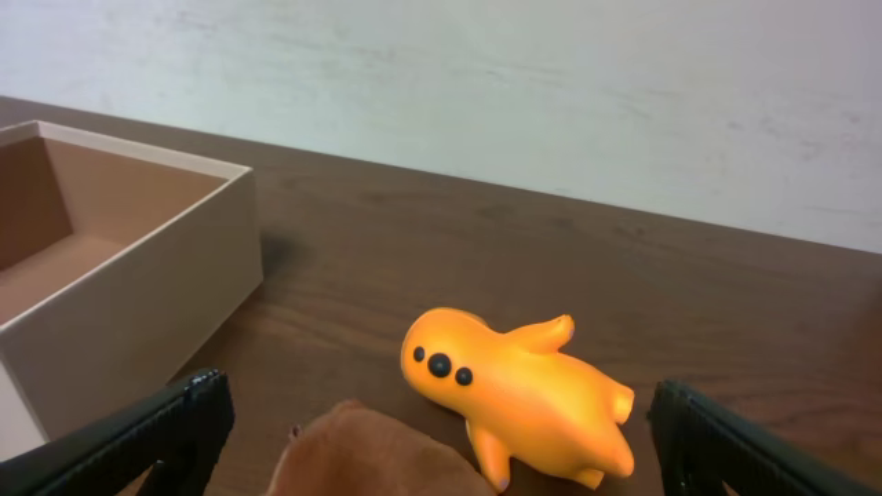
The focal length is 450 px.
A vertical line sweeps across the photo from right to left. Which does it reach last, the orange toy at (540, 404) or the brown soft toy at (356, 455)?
The brown soft toy.
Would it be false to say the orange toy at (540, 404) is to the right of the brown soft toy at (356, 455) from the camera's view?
No.
